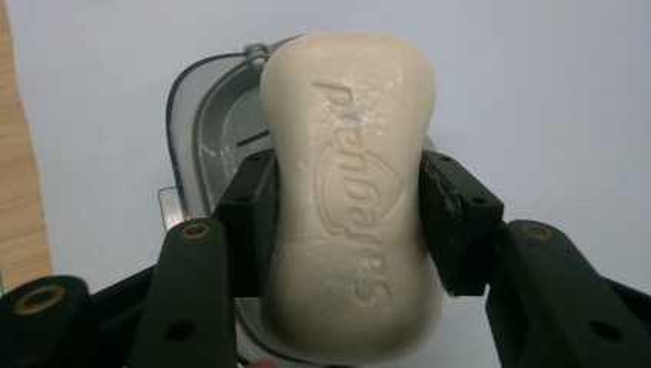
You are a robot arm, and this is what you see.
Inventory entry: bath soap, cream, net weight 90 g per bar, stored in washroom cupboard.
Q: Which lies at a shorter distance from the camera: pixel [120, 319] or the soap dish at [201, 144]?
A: pixel [120, 319]
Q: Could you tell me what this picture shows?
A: A black two-jawed gripper holds a cream-coloured bar of Safeguard soap above a grey dish on a white surface, with some light wood at the left edge.
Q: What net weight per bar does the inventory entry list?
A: 90 g
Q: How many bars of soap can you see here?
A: There is one bar of soap.
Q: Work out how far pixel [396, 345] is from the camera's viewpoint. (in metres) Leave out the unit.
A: 0.091
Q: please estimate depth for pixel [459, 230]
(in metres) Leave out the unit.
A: 0.078
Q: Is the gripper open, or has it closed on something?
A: Closed on the soap
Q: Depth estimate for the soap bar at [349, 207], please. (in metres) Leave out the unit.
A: 0.093
